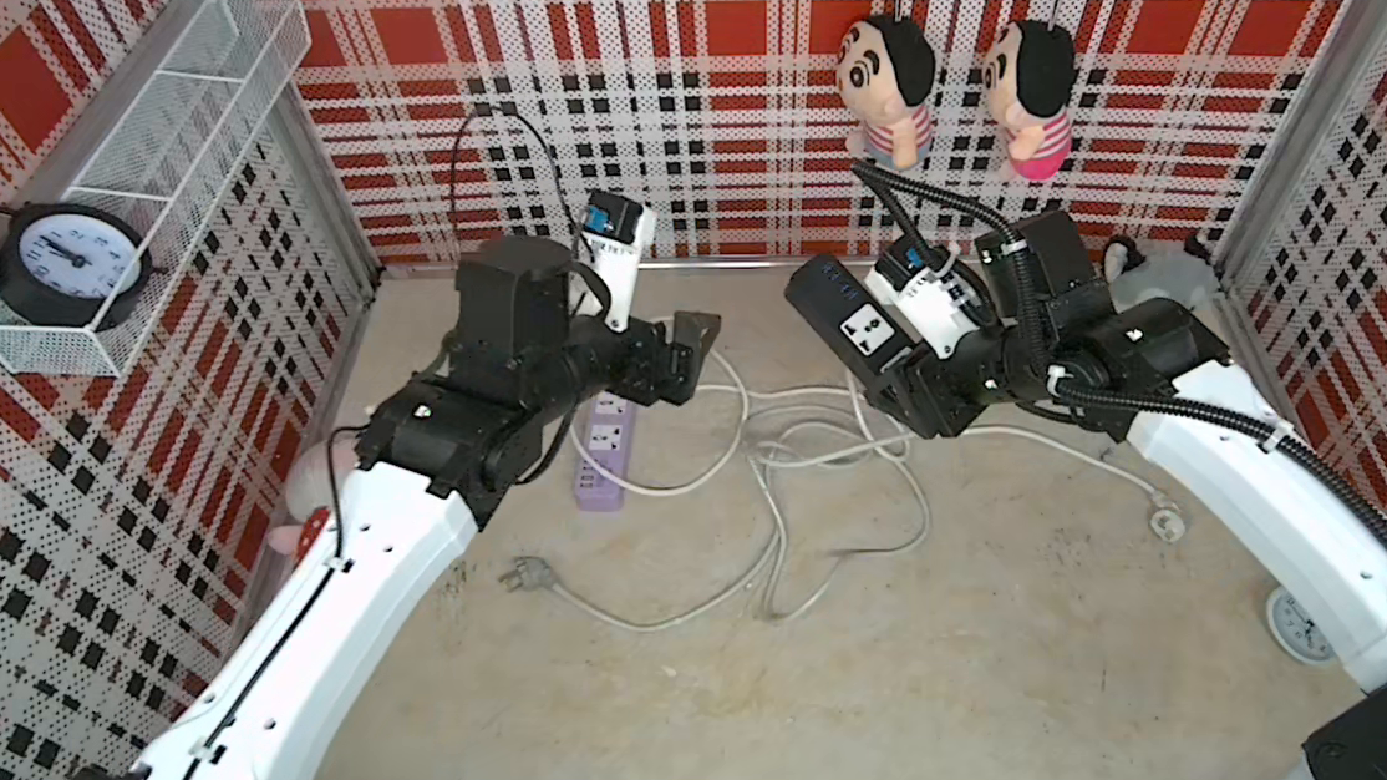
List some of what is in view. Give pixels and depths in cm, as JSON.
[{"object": "white wire shelf basket", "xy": [238, 57], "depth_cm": 90.2}, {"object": "blue shorts hanging doll", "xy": [885, 69], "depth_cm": 92.6}, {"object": "pink skirt hanging doll", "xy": [1030, 77], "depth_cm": 94.2}]
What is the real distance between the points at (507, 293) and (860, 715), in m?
0.558
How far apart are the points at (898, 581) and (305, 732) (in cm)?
63.5
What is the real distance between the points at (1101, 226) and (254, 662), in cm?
111.5
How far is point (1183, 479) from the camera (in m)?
0.530
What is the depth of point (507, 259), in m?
0.541
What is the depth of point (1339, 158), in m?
1.061
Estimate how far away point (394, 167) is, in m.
1.149
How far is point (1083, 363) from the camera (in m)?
0.546
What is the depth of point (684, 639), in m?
0.908
